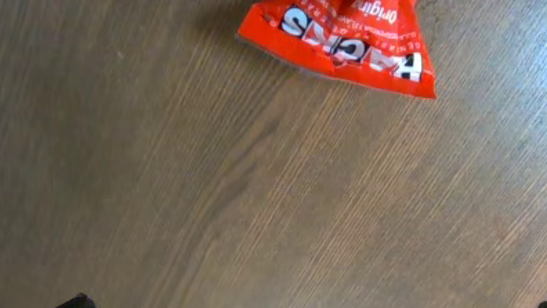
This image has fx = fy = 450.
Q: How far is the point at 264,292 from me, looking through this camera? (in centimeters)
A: 34.6 cm.
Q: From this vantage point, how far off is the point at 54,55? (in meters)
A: 0.319 m.
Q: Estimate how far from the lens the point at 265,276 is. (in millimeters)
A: 342 mm.
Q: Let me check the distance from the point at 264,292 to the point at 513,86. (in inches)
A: 9.1 in.
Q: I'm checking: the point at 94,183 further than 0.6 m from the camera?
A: No.
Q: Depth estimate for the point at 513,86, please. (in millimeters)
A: 279 mm.
